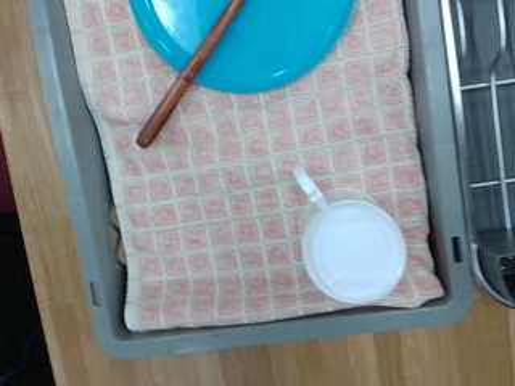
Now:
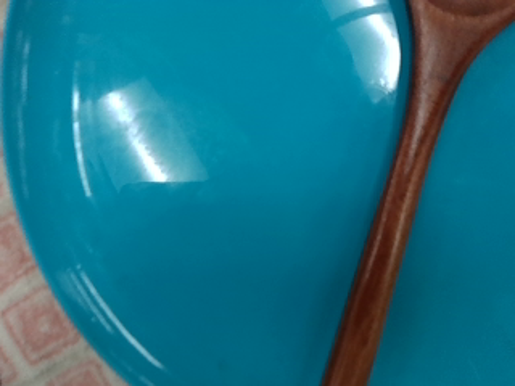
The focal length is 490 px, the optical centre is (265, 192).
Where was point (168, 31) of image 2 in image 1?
out of view
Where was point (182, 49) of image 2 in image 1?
out of view
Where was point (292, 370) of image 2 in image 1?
[193, 48]
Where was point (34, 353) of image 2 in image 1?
[111, 20]
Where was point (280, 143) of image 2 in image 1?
out of view
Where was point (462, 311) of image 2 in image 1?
[249, 46]
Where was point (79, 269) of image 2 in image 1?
out of view
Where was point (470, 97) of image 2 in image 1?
out of view
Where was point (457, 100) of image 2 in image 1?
out of view
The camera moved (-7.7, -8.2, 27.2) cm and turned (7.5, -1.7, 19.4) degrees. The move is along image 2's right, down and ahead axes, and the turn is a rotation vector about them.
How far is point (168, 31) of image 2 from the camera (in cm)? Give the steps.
In image 1: out of view, so can't triangulate
Depth ≈ 12.1 cm
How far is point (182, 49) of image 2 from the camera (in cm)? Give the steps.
In image 1: out of view, so can't triangulate
Depth ≈ 12.1 cm
